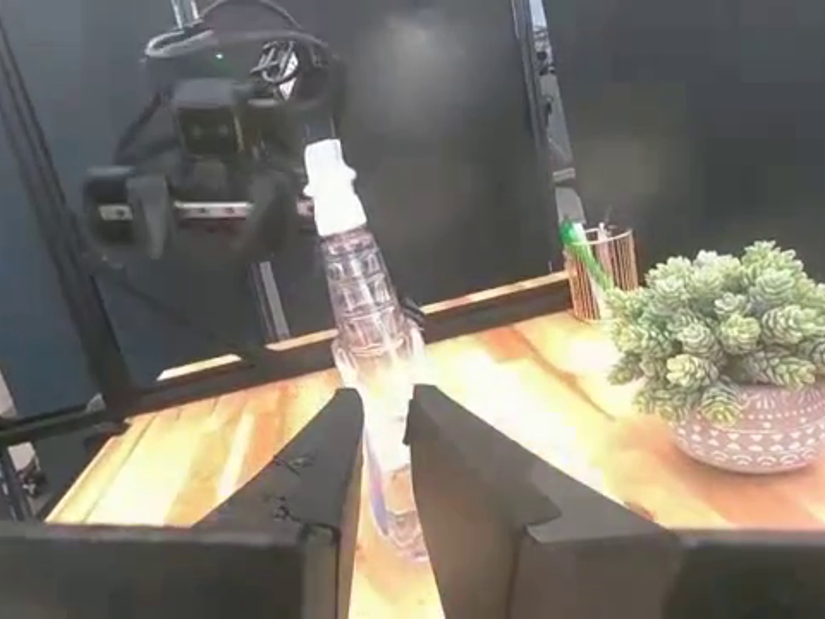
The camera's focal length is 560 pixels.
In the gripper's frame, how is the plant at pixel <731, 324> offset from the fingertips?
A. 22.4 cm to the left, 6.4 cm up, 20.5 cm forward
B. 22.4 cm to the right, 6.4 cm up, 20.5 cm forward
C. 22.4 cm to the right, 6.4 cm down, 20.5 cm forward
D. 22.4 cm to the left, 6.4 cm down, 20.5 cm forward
C

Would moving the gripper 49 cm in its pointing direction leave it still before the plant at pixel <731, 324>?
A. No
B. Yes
A

